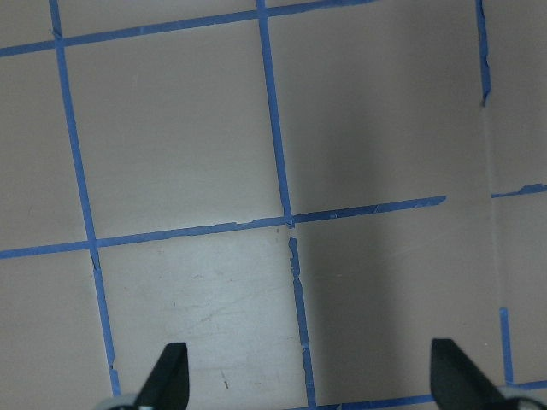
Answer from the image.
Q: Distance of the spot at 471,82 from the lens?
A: 45.3 cm
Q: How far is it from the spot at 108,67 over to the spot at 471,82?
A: 42.0 cm
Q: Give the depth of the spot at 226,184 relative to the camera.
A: 47.1 cm
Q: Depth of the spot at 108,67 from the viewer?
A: 46.4 cm
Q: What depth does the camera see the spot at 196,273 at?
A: 48.2 cm
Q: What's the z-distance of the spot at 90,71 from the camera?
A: 46.4 cm
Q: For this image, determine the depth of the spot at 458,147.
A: 46.0 cm
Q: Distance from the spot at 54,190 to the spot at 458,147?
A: 48.2 cm
